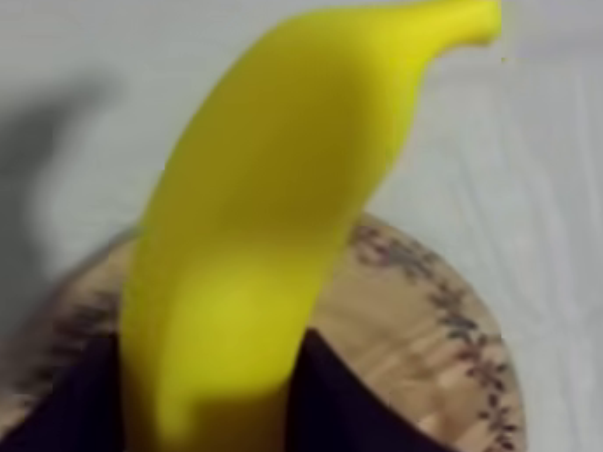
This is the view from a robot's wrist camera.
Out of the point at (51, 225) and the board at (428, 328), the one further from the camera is the board at (428, 328).
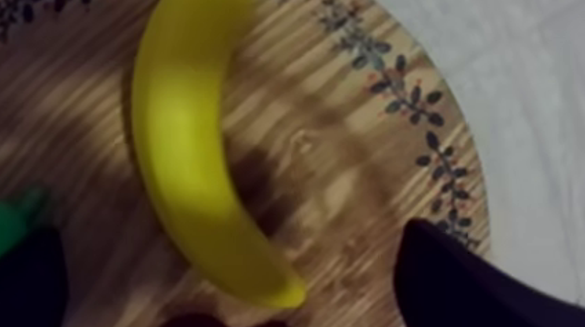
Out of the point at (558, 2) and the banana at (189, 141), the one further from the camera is the point at (558, 2).
